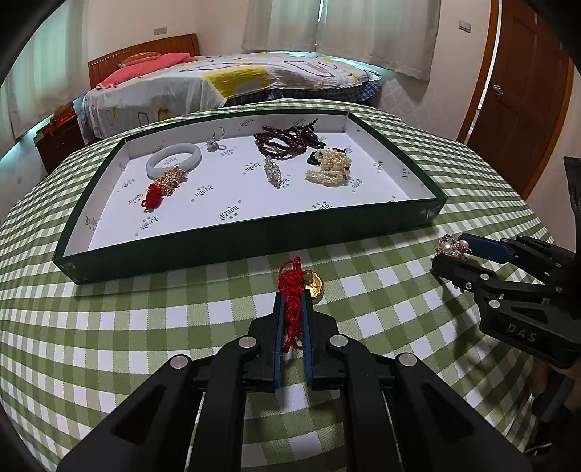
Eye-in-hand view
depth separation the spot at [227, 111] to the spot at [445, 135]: 849 mm
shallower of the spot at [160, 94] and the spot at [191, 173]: the spot at [191, 173]
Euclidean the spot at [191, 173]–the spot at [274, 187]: 95 mm
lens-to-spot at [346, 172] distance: 210 mm
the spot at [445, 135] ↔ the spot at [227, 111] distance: 1633 mm
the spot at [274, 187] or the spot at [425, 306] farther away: the spot at [274, 187]
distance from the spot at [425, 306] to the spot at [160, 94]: 799 mm
